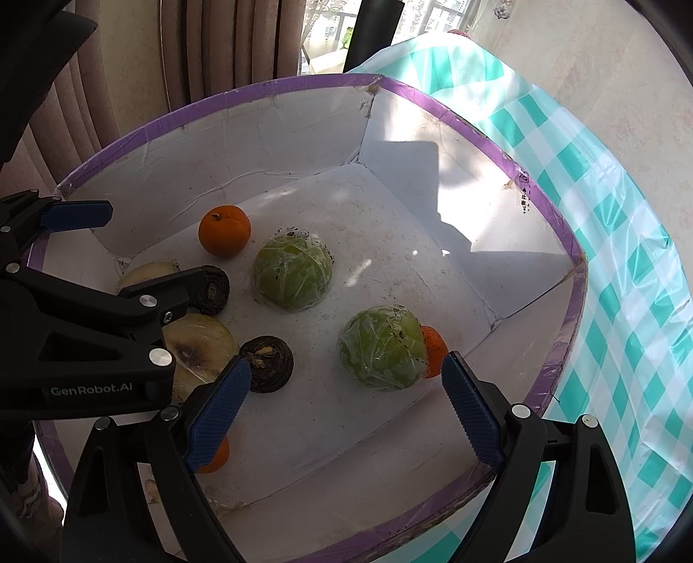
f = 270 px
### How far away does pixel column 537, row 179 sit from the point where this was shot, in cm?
I'd say 29.4 cm.

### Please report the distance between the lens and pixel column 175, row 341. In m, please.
0.148 m from the camera.

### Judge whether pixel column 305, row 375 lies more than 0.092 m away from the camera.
Yes

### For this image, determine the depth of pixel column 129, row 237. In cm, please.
Looks like 18.1 cm.

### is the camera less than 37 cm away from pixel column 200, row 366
Yes

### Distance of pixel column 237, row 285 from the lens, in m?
Roughly 0.207 m.

